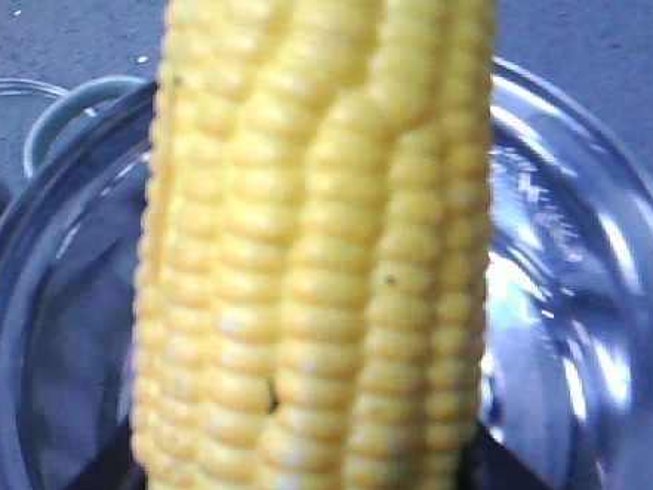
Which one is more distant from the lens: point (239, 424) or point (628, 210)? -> point (628, 210)
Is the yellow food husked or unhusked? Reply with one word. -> Husked
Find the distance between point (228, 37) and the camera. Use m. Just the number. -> 0.082
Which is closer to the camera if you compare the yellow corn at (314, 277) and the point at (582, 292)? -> yellow corn
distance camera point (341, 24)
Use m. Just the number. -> 0.080
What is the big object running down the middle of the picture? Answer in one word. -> Corn
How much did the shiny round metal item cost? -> The photo doesn't show what it cost, so I can't tell.
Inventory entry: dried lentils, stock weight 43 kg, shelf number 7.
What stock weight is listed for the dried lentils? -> The listed stock weight is 43 kg.
